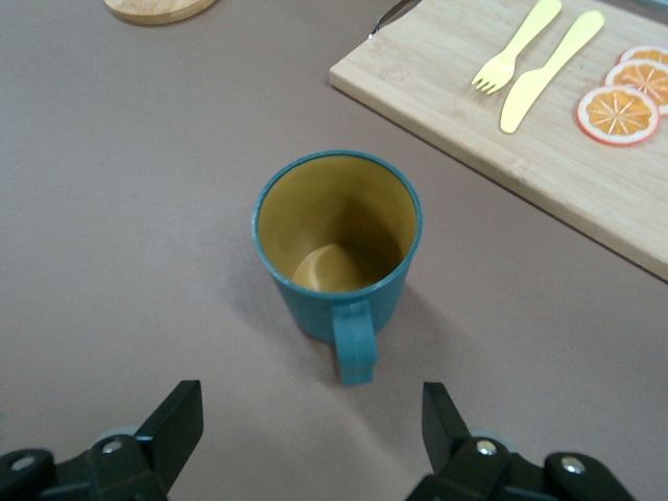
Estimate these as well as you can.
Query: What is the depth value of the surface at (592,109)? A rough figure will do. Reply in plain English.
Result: Approximately 319 mm.
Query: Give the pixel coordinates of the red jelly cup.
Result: I can't spot any red jelly cup.
